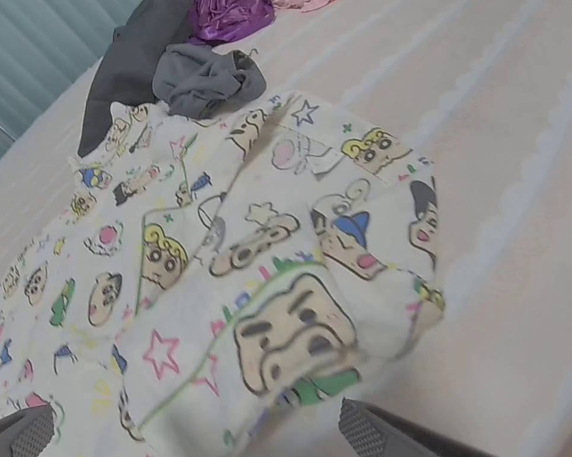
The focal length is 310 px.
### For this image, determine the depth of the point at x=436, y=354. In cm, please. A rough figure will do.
14 cm.

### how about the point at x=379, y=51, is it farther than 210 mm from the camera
Yes.

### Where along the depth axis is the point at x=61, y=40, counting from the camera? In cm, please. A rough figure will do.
104 cm.

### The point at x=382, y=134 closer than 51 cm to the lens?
Yes.

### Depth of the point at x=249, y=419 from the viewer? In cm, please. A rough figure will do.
12 cm.

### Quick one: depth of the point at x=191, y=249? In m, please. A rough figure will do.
0.22 m.

